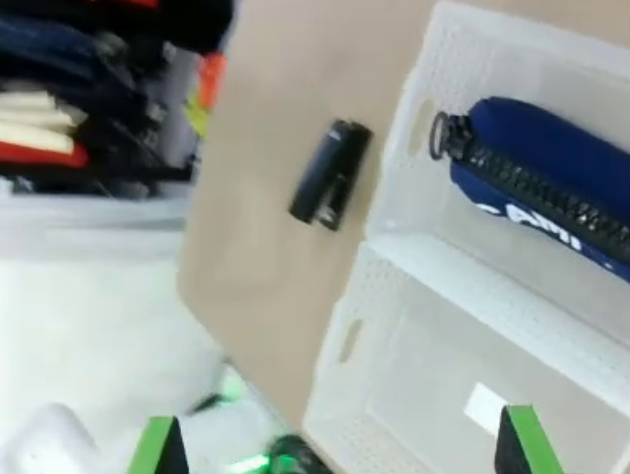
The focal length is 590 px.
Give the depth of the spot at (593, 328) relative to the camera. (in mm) 422 mm
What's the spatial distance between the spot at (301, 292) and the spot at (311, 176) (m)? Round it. 0.15 m
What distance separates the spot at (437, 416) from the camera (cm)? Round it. 54 cm
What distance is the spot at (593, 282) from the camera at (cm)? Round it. 42 cm
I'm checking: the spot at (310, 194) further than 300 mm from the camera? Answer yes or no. Yes
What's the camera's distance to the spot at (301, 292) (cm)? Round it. 70 cm
